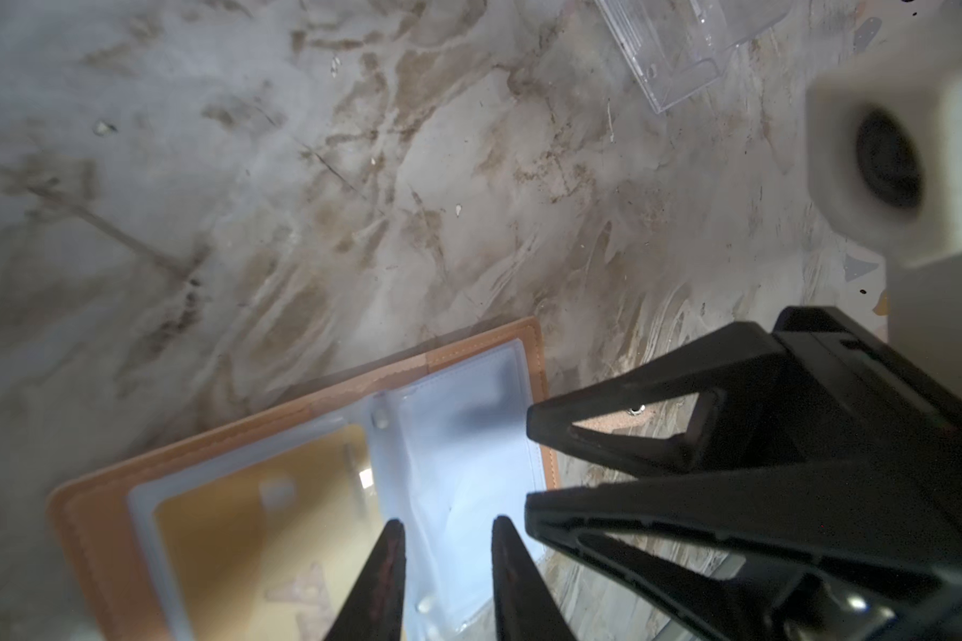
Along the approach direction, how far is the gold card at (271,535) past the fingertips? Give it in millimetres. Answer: 10 millimetres
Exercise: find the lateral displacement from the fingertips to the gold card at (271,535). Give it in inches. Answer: left by 2.1 inches
